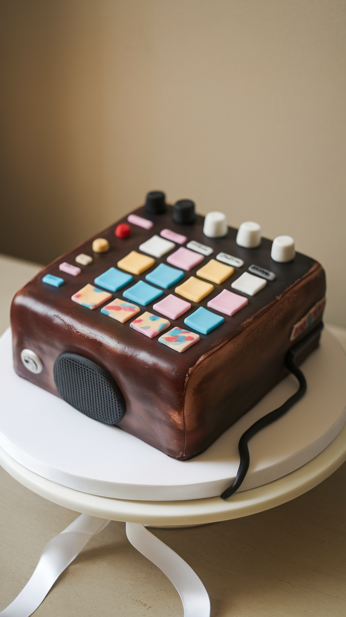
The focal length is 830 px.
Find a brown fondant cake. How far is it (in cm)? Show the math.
Location: (166, 324)
Edge pixels: (13, 346), (322, 304)
Apparent size = √((322 - 13)² + (346 - 304)²) = 312 px
Actual size ≈ 28.4 cm
Distance = focal length × actual size / apparent size = 830 × 28.4 / 312 = 75.6 cm
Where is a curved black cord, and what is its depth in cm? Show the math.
Location: (266, 423)
Edge pixels: (221, 498), (299, 369)
Apparent size = √((299 - 221)² + (498 - 369)²) = 151 px
Actual size ≈ 13.7 cm
Distance = focal length × actual size / apparent size = 830 × 13.7 / 151 = 75.3 cm
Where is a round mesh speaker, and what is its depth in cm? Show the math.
Location: (89, 388)
Edge pixels: (56, 359), (121, 417)
Apparent size = √((121 - 56)² + (417 - 359)²) = 87 px
Actual size ≈ 7.9 cm
Distance = focal length × actual size / apparent size = 830 × 7.9 / 87 = 75.4 cm
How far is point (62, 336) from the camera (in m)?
0.752
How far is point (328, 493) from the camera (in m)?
0.826
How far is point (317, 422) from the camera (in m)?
0.758
